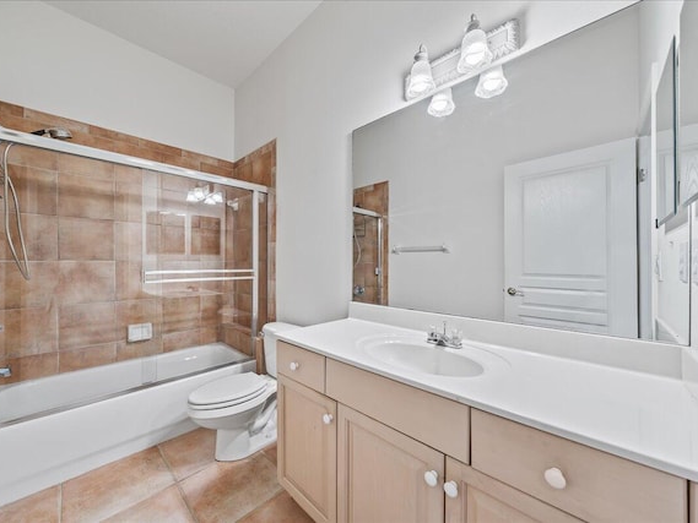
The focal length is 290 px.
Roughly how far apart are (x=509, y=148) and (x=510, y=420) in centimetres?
95

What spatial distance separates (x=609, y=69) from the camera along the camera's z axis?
3.11ft

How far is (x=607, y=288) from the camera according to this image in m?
0.94

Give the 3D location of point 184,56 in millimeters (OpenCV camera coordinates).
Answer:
(-1343, -1663, 2305)

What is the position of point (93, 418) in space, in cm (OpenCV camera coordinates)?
(-138, 85, 151)

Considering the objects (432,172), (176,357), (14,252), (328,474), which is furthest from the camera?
(176,357)

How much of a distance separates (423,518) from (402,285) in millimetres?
881

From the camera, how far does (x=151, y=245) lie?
214 cm

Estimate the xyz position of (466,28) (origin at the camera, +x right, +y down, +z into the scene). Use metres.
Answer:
(0.45, -0.90, 1.16)

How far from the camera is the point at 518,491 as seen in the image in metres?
0.64

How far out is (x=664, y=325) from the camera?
2.85 feet

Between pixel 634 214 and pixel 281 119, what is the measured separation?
2.08 meters

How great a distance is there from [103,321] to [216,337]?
0.80 m

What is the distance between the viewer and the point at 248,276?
2.38 m

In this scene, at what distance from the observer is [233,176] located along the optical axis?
9.24 feet

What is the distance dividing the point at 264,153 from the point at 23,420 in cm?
216

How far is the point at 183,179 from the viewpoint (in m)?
2.07

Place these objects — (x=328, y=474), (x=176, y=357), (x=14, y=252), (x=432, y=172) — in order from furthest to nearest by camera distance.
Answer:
(x=176, y=357) > (x=14, y=252) > (x=432, y=172) > (x=328, y=474)

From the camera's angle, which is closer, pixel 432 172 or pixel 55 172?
pixel 432 172

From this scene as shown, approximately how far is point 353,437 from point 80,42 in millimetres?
2978

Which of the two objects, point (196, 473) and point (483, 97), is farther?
point (196, 473)

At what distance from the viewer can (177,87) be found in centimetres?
240

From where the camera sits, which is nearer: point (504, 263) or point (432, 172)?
point (504, 263)
